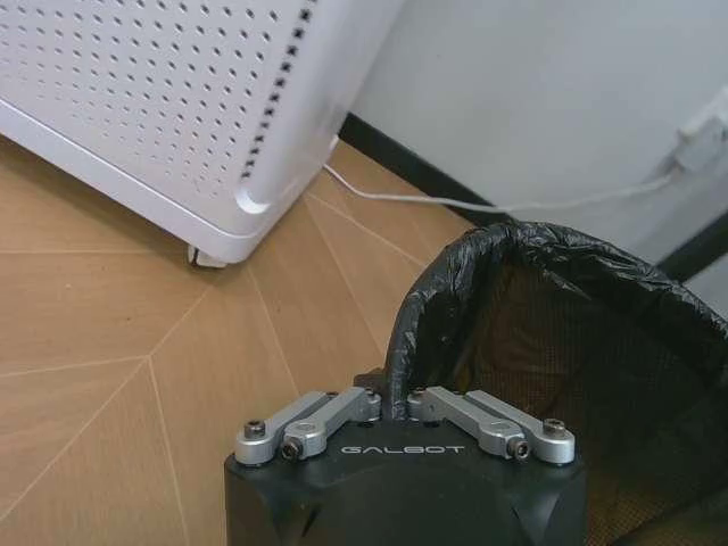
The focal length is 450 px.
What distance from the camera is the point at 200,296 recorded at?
20.66 inches

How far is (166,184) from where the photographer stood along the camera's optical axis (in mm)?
452

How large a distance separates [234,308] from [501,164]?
59.7cm

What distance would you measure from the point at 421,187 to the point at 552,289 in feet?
2.311

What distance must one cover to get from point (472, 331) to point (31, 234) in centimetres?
47.8

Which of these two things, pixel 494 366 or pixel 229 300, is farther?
pixel 229 300

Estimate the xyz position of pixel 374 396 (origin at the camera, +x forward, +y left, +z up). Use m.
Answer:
(0.189, -0.004, -0.049)

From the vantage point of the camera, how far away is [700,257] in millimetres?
736

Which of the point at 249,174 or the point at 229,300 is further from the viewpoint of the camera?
the point at 229,300

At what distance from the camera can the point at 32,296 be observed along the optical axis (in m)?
0.433

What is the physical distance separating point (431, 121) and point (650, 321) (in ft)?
2.273

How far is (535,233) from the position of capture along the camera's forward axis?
0.793 feet

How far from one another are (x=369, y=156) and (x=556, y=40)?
39.2 centimetres

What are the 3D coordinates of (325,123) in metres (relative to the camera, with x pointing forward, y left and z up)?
(0.509, 0.045, 0.178)

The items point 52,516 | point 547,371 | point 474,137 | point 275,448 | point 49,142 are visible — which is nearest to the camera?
point 275,448

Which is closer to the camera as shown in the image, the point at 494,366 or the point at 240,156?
the point at 494,366

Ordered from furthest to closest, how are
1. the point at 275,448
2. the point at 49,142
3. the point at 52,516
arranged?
the point at 49,142
the point at 52,516
the point at 275,448

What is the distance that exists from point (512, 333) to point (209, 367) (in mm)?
330

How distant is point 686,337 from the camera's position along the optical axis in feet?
0.810

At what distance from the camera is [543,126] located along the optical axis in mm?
812

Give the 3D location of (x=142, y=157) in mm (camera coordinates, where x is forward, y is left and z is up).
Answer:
(440, 219, 121)

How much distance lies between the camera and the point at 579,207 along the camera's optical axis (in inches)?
34.60

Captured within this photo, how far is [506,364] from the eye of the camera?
276mm
